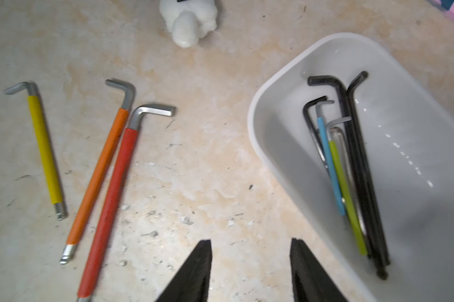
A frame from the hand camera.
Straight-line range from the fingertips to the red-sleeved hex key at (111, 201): 19.4 centimetres.
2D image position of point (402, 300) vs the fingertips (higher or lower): Lower.
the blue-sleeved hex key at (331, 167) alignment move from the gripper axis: Right 10.3 centimetres; down 2.8 centimetres.
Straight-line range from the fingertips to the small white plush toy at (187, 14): 22.8 centimetres.
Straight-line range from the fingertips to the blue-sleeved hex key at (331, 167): 16.0 centimetres.
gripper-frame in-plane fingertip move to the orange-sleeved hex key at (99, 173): Left 17.1 centimetres; down 3.7 centimetres.
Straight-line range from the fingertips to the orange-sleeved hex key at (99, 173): 21.3 centimetres.
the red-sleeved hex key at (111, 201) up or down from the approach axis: Down.
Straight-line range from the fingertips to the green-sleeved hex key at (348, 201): 16.4 centimetres.
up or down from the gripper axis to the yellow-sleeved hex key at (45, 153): Down.
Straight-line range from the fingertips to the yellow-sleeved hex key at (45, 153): 27.8 centimetres.
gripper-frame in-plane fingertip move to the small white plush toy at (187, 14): Left 6.3 centimetres; up 12.0 centimetres.
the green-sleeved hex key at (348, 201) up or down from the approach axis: Down.
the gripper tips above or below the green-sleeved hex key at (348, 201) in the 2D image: Below.
